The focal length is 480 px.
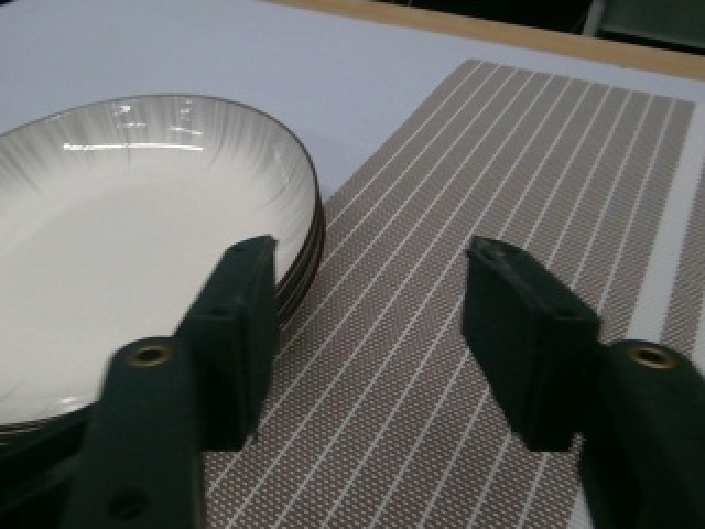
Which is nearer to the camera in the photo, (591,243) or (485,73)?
(591,243)

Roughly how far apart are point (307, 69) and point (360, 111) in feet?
0.256

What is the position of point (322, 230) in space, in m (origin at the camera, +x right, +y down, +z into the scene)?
(-0.012, -0.013, 0.189)

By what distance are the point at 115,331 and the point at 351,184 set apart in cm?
14.1

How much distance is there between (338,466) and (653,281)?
0.156m

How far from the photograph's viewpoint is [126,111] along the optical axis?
0.806 feet

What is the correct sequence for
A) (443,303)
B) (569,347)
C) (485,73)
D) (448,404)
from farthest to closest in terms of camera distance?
1. (485,73)
2. (443,303)
3. (448,404)
4. (569,347)

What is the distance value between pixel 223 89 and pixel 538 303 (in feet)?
1.084

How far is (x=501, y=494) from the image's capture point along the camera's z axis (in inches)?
6.07

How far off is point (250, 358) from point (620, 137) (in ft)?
0.939

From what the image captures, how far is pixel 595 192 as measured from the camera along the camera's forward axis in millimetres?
253

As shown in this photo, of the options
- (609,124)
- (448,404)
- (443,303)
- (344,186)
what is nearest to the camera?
(448,404)

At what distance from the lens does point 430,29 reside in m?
0.423

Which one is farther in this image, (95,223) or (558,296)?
(95,223)

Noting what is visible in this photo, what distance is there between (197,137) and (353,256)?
105 mm

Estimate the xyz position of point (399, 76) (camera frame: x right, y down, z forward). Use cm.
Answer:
(3.5, -13.9, 35.4)

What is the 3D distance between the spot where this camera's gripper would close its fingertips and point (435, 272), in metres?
0.113

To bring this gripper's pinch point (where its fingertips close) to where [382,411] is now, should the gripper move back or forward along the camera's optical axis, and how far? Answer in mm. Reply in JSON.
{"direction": "forward", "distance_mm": 62}

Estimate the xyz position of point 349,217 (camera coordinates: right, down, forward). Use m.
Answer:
(-0.002, -0.024, 0.248)

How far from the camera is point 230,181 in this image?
9.49 inches

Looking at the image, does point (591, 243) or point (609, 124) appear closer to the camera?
point (591, 243)

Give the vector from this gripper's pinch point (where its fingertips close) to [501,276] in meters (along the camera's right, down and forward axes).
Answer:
(0.022, -0.004, -0.025)

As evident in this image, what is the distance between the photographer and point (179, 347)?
2.80 inches

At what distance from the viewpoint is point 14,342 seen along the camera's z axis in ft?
0.625

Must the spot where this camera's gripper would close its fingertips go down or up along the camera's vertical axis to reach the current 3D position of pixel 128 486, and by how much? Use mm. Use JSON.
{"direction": "down", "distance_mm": 17}

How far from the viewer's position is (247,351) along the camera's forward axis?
76 millimetres

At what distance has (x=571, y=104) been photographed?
1.030ft
